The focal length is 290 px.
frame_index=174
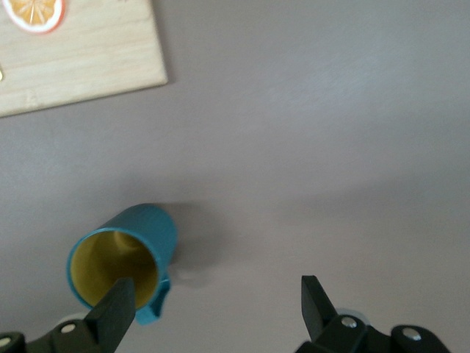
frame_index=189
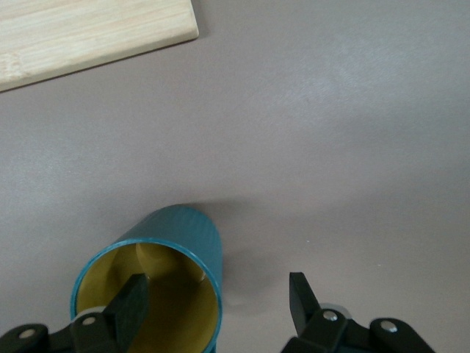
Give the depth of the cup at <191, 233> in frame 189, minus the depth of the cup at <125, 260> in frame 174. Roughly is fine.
-15 cm
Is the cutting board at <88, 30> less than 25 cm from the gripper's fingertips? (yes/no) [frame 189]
yes
